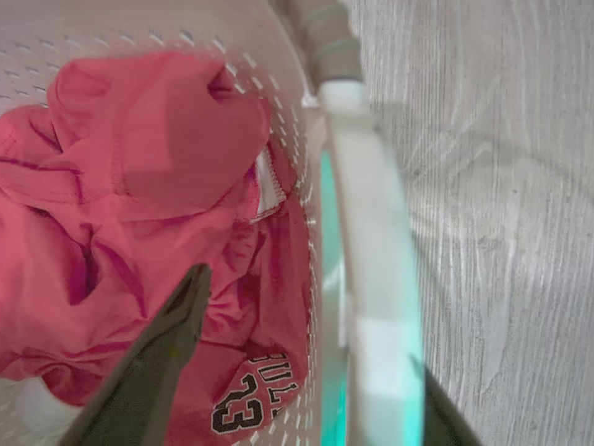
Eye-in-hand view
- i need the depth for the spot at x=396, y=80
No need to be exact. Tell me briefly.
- The spot at x=396, y=80 sits about 0.19 m away.
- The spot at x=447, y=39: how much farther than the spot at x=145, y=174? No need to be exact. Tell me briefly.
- It's 0.03 m farther away.
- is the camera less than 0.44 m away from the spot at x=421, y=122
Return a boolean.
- true
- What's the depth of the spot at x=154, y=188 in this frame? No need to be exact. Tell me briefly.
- Close to 0.15 m.
